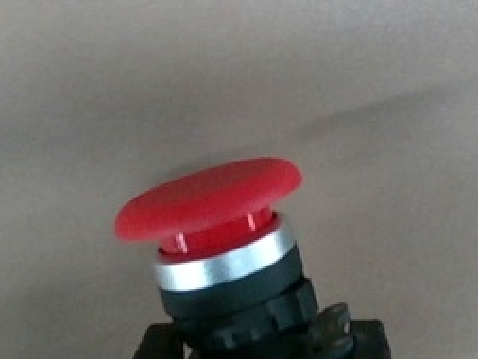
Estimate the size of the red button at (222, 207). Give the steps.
Physical size ≈ 3.7 cm
Opposite edges: (128, 239), (300, 182)
Apparent size = sqrt((300 - 128)^2 + (239 - 182)^2) = 181 px
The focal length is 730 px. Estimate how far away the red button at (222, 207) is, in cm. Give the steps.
Depth = focal length * physical size / apparent size = 730 * 3.7 / 181 = 14.9 cm
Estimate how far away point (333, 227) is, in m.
0.206
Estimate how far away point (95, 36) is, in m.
0.198
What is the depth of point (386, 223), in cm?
20.6
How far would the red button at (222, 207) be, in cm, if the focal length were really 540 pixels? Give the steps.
Depth = focal length * physical size / apparent size = 540 * 3.7 / 181 = 11.0 cm
